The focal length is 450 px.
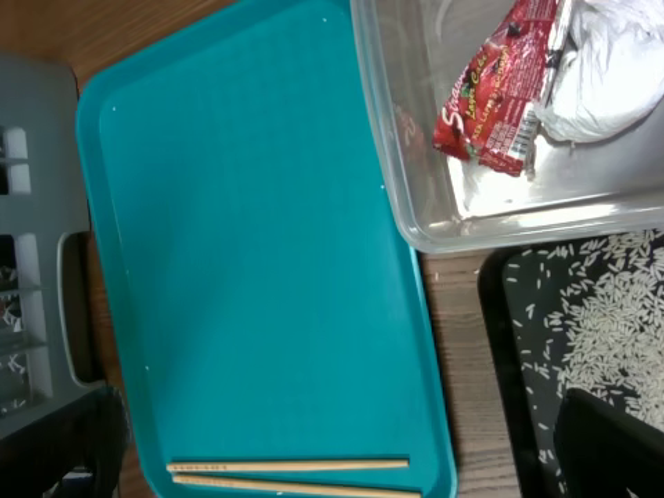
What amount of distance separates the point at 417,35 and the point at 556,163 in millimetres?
124

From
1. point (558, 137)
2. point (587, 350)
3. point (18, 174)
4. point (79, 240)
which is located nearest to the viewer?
point (558, 137)

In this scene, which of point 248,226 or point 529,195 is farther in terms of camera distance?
point 248,226

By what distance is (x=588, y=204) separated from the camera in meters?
0.269

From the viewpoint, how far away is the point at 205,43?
37.4 centimetres

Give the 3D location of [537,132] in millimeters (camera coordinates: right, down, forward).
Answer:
(126, -72, 273)

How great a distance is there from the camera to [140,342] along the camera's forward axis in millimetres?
440

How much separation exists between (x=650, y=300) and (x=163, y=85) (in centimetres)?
40.7

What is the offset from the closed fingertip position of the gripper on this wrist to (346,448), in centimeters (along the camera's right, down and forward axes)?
(1.0, 12.3, 25.8)

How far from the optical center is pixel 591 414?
8.1cm

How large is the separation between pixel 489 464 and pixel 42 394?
0.387 metres

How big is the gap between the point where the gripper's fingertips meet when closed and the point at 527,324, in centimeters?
22.9

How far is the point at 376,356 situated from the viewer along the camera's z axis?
1.101 ft

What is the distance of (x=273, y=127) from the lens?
35.9 cm

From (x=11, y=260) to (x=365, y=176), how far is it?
32.6cm

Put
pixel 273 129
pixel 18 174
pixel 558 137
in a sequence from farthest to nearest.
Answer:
pixel 18 174, pixel 273 129, pixel 558 137

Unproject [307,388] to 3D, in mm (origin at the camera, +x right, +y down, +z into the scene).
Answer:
(-19, 112, 363)

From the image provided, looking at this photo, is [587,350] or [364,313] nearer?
[587,350]

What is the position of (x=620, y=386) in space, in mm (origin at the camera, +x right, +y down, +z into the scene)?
(174, 83, 266)

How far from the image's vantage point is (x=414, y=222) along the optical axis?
21.3 centimetres

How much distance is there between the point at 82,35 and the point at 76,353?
0.316m

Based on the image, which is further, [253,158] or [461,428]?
[253,158]

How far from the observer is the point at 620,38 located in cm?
21.9

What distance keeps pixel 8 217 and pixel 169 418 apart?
0.757 ft

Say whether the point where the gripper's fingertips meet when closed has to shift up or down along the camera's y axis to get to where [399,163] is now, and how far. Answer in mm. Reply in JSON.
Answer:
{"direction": "up", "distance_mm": 75}

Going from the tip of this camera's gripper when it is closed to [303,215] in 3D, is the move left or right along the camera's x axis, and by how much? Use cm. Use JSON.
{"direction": "left", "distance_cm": 2.3}

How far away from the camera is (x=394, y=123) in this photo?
0.710 feet
